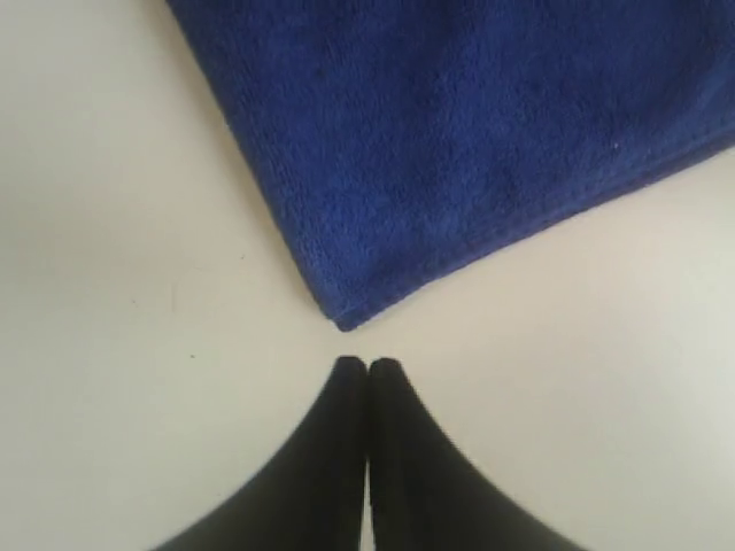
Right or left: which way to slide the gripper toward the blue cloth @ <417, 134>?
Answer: Right
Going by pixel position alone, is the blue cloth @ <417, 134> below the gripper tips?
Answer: No
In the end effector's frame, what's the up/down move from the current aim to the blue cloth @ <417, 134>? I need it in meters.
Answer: Up 0.046 m
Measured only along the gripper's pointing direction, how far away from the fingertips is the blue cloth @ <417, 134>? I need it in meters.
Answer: 0.060 m
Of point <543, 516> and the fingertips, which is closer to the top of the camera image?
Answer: The fingertips
